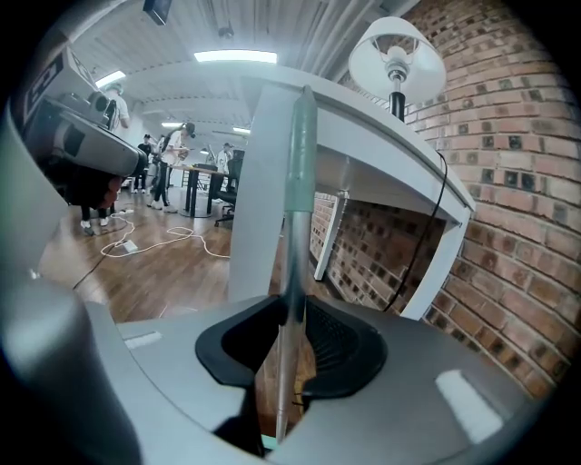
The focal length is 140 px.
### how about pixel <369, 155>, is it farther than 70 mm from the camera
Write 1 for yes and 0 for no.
1

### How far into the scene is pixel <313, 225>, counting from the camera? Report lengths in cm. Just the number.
150.4

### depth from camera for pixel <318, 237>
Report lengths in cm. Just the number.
133.8

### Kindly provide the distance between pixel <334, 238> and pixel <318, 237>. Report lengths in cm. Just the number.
34.4

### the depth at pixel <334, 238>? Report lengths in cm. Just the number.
100.0

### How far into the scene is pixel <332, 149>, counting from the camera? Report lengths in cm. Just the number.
12.8

